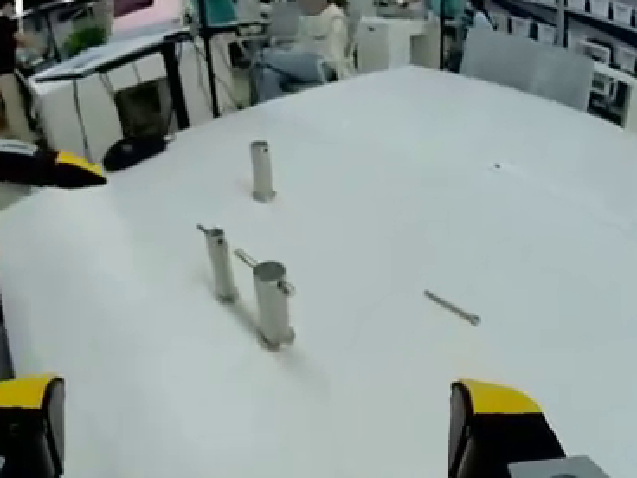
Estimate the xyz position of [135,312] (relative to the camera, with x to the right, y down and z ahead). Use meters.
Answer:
(-0.144, 0.061, 0.265)

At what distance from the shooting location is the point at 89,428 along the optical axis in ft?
0.585

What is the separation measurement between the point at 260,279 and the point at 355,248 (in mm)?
143

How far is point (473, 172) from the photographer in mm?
459

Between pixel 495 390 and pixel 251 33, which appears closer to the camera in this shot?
pixel 495 390

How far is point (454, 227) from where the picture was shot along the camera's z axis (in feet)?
1.172

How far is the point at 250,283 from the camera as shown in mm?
298

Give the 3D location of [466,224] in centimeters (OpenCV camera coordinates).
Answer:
(15.6, -1.4, 36.3)

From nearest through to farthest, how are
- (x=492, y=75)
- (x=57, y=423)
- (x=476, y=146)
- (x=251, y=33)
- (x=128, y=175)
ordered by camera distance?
(x=57, y=423) < (x=128, y=175) < (x=476, y=146) < (x=492, y=75) < (x=251, y=33)

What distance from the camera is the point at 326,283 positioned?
29.8 cm

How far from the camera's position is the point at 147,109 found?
2235 mm

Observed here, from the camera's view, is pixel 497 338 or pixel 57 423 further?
pixel 497 338

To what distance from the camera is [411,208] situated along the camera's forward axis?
38.8 centimetres

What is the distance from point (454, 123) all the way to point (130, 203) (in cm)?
55.1

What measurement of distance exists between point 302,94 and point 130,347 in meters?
0.679

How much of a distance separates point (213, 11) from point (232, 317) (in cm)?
191.3

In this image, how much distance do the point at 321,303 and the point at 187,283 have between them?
115 mm

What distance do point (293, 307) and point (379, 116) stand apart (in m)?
0.469

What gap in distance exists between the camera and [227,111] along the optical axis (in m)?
2.249

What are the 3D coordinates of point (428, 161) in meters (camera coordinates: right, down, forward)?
(0.153, -0.102, 0.482)

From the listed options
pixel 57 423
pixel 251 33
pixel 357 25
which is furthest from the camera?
pixel 357 25

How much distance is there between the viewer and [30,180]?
0.213m
